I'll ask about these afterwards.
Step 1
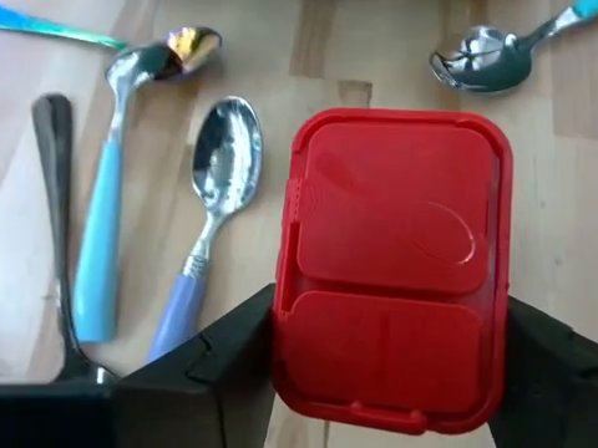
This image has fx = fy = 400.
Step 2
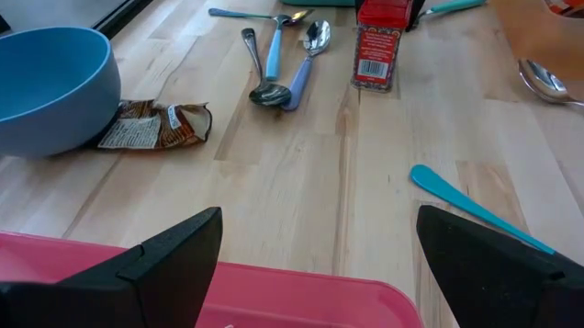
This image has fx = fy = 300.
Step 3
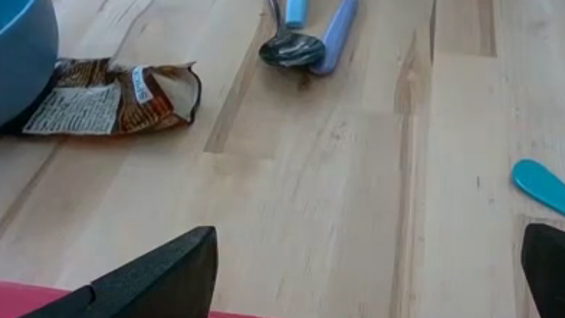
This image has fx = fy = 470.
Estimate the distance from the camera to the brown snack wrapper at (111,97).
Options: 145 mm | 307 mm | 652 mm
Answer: 307 mm
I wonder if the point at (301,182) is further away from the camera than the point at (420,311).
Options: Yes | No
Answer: Yes
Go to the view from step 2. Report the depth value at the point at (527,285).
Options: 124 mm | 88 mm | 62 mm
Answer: 62 mm
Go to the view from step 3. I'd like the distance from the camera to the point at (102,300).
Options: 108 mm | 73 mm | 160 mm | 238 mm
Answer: 73 mm
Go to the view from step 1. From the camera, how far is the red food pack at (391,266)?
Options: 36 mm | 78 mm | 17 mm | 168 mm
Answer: 78 mm
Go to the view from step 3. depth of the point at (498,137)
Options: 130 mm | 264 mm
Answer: 264 mm
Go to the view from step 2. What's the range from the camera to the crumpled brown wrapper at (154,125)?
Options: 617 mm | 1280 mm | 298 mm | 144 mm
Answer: 298 mm
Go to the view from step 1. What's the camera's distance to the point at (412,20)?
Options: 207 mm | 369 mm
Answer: 207 mm
